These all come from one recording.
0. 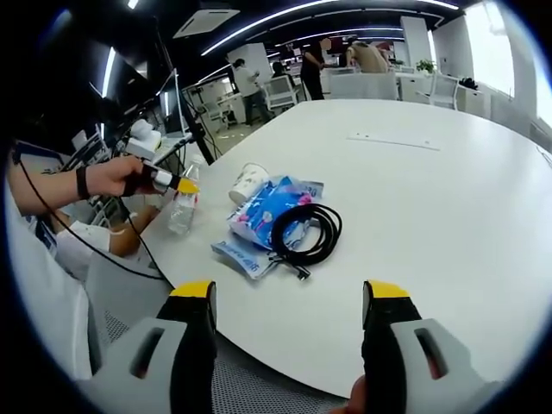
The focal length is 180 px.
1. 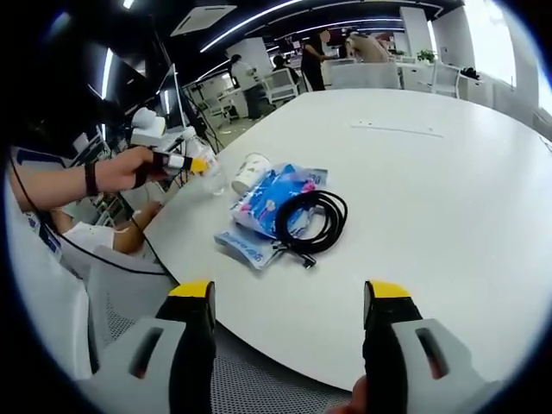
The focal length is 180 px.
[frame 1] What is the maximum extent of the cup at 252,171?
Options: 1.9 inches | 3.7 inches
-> 3.7 inches
